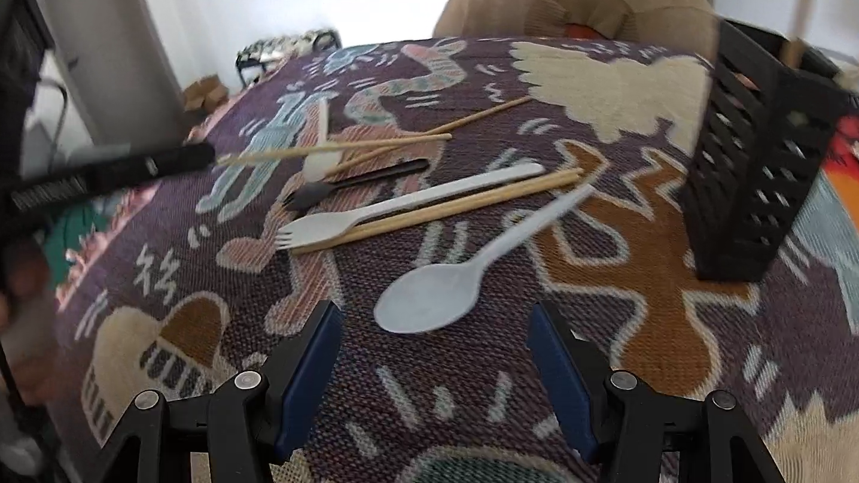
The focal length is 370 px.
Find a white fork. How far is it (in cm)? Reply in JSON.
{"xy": [319, 227], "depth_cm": 23.0}
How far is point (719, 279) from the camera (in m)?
0.15
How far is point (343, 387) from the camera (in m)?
0.15
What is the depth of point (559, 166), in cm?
24.6
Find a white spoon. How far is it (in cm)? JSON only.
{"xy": [435, 294], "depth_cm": 17.3}
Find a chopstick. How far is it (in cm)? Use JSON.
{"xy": [532, 187], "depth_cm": 22.9}
